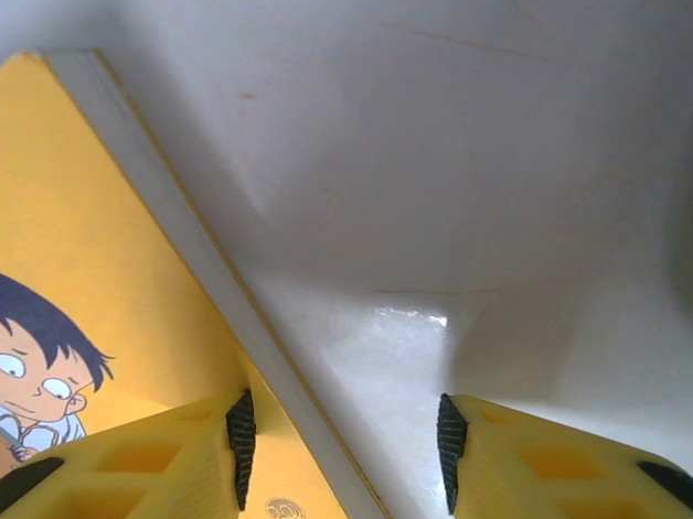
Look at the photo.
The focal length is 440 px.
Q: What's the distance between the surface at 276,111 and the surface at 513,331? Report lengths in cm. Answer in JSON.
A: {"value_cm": 6}
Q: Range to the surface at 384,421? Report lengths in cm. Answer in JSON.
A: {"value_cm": 10}
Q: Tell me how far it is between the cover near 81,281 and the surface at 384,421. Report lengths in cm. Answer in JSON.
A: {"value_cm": 7}
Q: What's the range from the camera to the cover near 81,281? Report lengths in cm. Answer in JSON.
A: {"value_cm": 8}
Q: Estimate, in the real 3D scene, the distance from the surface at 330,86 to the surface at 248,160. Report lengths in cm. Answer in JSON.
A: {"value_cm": 2}
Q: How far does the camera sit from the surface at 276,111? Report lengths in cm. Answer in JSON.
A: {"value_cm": 8}
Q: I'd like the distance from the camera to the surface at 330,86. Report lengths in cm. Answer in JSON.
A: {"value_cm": 7}
